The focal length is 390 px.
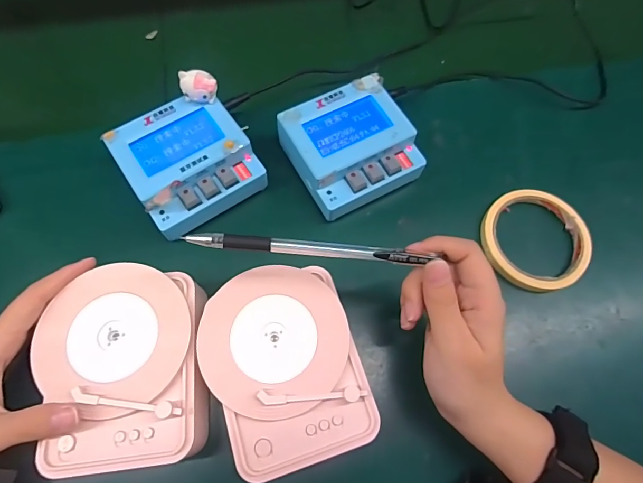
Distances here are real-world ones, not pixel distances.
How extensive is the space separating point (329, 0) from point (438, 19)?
13.5 cm

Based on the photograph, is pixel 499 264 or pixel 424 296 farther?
pixel 499 264

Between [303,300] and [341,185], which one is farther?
[341,185]

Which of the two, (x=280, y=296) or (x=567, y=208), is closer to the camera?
(x=280, y=296)

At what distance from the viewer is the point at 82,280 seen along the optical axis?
0.913 feet

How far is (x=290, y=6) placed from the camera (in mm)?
489

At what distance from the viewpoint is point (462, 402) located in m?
0.239

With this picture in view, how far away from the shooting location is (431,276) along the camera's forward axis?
241 mm

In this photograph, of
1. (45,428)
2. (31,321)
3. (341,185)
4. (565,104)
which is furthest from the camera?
(565,104)

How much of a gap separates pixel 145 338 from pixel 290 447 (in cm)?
12.1

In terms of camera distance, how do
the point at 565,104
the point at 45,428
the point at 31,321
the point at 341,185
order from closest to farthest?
1. the point at 45,428
2. the point at 31,321
3. the point at 341,185
4. the point at 565,104

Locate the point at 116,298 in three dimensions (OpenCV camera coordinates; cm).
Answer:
(-14.4, 4.0, 27.6)

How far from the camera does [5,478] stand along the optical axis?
251mm

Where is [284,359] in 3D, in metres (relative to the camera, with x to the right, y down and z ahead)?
(-0.025, 0.080, 0.268)

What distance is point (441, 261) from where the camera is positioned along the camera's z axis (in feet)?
0.783

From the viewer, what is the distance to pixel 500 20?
469 millimetres

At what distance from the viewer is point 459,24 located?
0.467m

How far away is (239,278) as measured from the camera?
0.933 ft

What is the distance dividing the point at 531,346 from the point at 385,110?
0.235m

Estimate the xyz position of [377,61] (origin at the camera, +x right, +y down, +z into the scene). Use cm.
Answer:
(6.4, -20.6, 45.1)

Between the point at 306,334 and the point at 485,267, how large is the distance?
0.125 metres

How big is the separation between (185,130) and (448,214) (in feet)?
0.807

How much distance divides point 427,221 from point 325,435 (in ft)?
0.657
